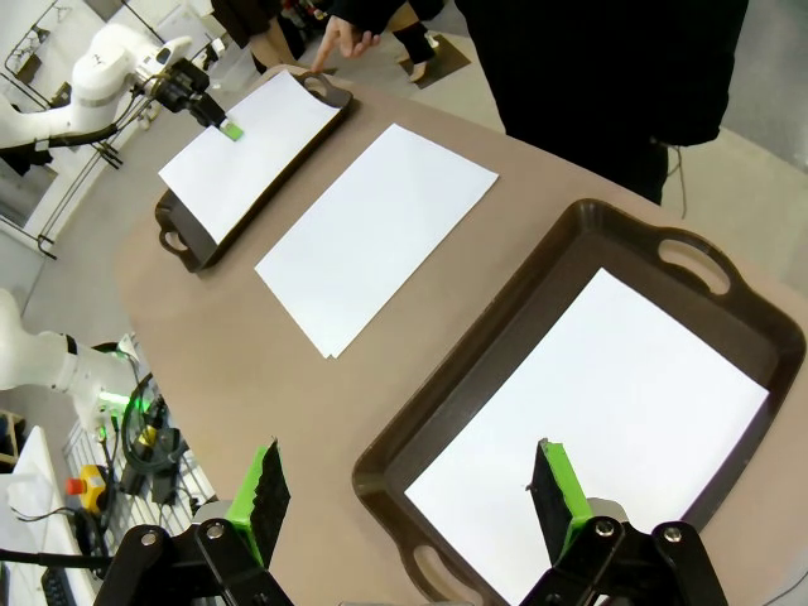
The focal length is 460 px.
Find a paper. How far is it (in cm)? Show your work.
Location: (344, 259)
Edges: (293, 316), (444, 147)
Span in the image = √((444 − 293)² + (316 − 147)²) = 227 px
True span ≈ 30.1 cm
Depth = focal length × true span / span in the image = 460 × 30.1 / 227 = 61.0 cm
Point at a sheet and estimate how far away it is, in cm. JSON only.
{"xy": [217, 176], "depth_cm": 78.7}
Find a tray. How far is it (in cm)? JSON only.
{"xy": [594, 236], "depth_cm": 44.8}
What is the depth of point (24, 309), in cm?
343.8
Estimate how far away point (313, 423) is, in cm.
50.4
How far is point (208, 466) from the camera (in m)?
0.542
